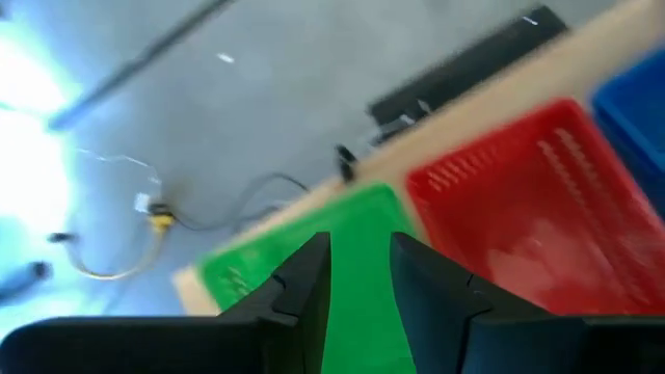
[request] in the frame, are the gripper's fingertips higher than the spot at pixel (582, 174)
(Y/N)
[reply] N
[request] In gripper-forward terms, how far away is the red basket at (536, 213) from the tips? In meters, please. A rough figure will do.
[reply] About 0.13 m
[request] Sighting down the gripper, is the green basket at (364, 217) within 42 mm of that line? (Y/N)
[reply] N
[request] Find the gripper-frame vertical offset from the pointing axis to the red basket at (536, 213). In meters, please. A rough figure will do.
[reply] Down by 0.05 m
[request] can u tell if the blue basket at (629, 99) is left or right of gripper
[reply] Right
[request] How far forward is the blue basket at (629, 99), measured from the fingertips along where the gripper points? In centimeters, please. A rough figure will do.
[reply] About 15 cm
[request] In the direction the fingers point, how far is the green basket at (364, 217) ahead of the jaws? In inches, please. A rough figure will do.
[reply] About 6 in
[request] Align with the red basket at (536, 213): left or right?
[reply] Right
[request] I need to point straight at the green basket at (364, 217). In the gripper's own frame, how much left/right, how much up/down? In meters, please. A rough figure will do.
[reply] Right by 0.01 m; down by 0.06 m
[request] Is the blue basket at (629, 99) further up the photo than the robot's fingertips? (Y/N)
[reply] Y
